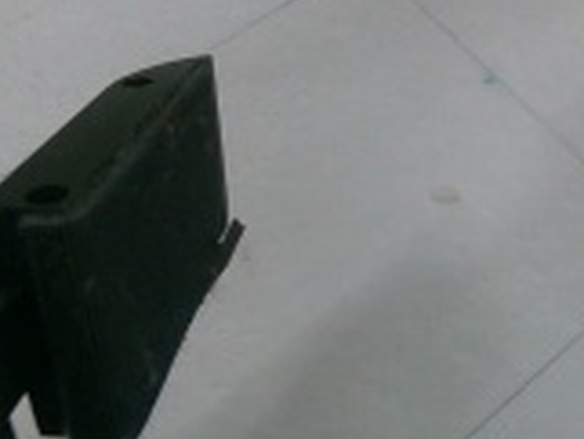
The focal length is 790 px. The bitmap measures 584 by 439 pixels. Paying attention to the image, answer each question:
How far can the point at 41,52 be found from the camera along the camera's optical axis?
173 mm

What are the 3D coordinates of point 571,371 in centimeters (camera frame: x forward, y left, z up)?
(12.9, -4.7, -2.6)

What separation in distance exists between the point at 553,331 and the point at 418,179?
0.038 meters

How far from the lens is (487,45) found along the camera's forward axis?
0.523ft

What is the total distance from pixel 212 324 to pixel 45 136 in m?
0.053

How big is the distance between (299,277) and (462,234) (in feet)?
0.100

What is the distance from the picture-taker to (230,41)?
0.168 m

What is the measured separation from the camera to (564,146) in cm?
14.7

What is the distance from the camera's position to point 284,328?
0.140 m

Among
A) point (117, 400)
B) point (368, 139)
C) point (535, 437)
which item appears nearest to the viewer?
point (117, 400)

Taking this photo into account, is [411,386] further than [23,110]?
No

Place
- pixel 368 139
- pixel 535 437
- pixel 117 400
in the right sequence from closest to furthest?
1. pixel 117 400
2. pixel 535 437
3. pixel 368 139

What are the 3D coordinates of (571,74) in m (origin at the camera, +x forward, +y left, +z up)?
(0.154, -0.057, 0.030)

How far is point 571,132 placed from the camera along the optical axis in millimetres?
148

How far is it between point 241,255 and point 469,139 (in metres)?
0.049

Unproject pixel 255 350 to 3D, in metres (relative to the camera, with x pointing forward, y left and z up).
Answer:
(0.139, 0.006, -0.022)

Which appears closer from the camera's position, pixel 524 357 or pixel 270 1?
pixel 524 357

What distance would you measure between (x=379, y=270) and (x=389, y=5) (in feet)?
0.200

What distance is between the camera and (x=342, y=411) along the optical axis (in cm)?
13.3

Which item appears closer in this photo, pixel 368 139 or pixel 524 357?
pixel 524 357

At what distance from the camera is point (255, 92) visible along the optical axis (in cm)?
16.2

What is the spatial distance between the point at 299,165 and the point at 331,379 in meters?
0.042

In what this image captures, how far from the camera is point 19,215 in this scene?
0.255ft
